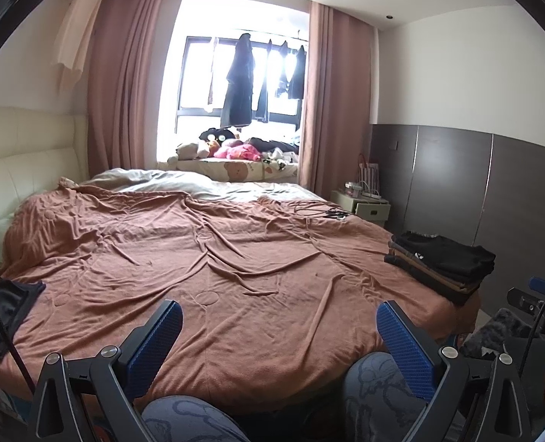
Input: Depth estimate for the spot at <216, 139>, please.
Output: 234.8 cm
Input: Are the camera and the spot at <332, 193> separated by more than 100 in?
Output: No
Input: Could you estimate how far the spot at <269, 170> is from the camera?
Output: 205.1 cm
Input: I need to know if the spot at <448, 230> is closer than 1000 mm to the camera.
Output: No
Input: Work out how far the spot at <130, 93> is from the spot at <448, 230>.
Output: 267.1 cm
